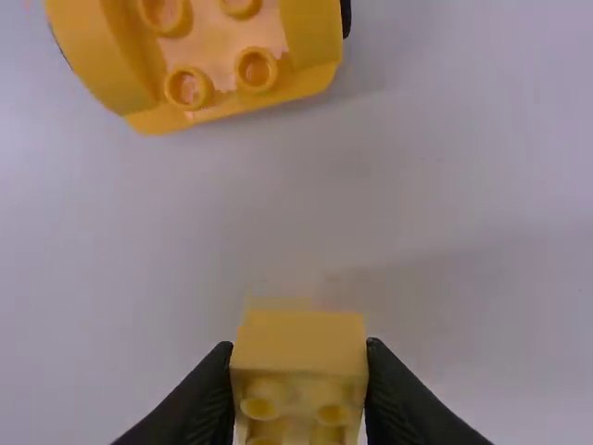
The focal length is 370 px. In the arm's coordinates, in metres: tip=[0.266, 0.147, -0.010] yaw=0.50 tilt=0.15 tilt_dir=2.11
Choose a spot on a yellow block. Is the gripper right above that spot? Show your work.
Yellow block: at (298, 338)
Going straight down, the gripper lands at: (300, 360)
Error right in the image ≈ 0.000 m
Error up in the image ≈ 0.009 m
Image right, in the arm's axes = (cos(yaw), sin(yaw)) = (cos(0.50), sin(0.50)) = (0.878, 0.479)
Image up, in the arm's axes = (-sin(yaw), cos(yaw)) = (-0.479, 0.878)
Move = error right × image right + error up × image up = 0.000 × (0.878, 0.479) + 0.009 × (-0.479, 0.878) = (-0.004, 0.008) m
Target = tip + move = (0.266, 0.147) + (-0.004, 0.008) = (0.262, 0.155) m
Length of the move = √((-0.004)² + 0.008²) = 0.009 m
Lined up (within 0.02 m)? 0.009 < 0.02, so yes
